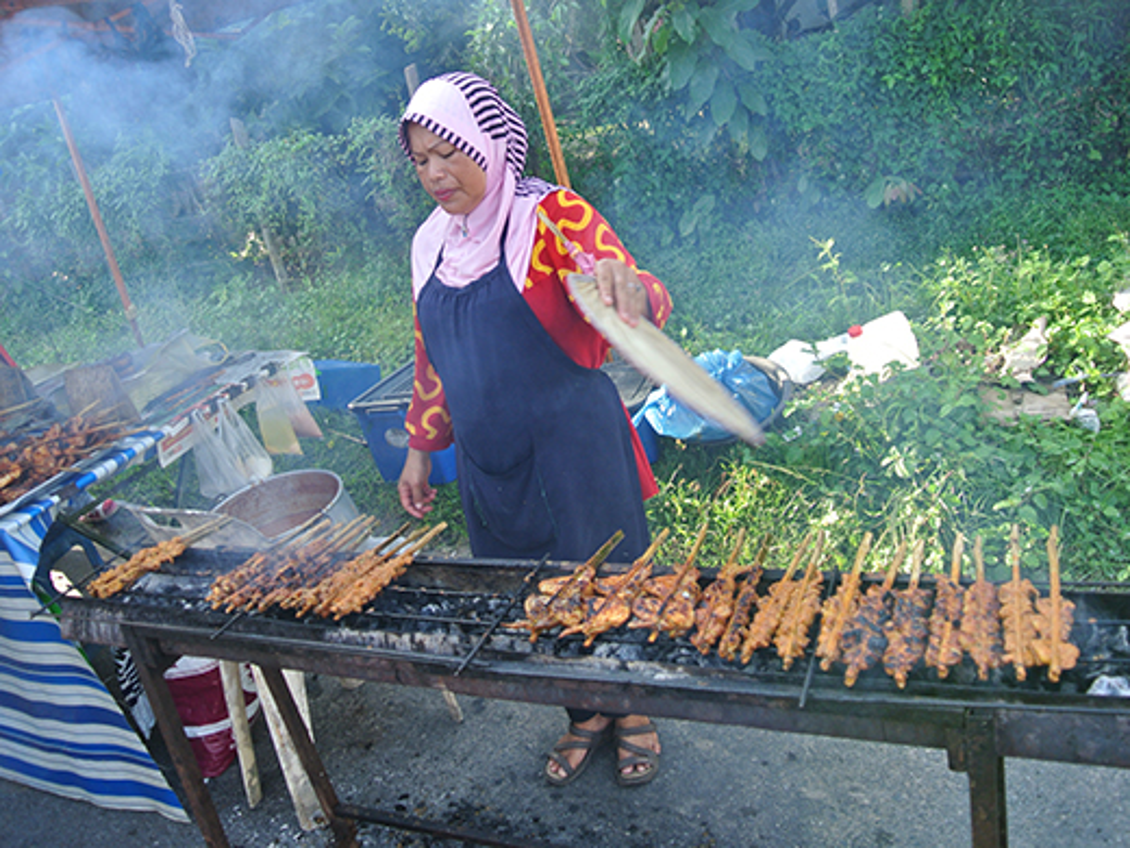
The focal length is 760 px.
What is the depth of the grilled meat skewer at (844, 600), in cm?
198.8
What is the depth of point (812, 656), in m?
1.82
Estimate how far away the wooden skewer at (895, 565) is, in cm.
210.5
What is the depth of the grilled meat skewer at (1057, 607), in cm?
183.6
